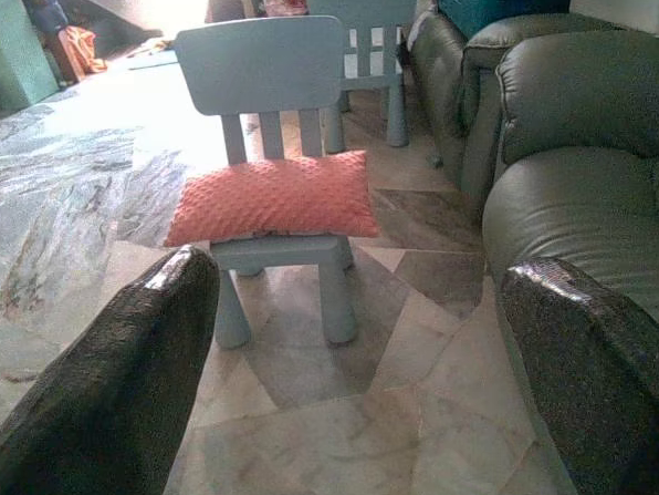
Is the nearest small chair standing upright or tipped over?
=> The nearest small chair is standing upright.
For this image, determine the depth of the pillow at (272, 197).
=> I'd estimate 90.2 centimeters.
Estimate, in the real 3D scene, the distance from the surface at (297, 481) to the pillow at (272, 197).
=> My estimate is 54.8 centimeters.
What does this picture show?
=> It shows a gripper's view of a small blue-grey chair holding a pinkish-orange pillow, with dark padded seating to the right.
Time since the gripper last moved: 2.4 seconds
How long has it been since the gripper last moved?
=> 2.4 seconds
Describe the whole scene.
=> Two dark gripper fingers reach into an indoor room with a patterned stone-like floor. In front of them is a small blue-grey chair with a pinkish-orange bumpy pillow on its seat, and another similar chair stands behind it. Dark padded seating is on the right, and bright light falls on the floor at the back left.
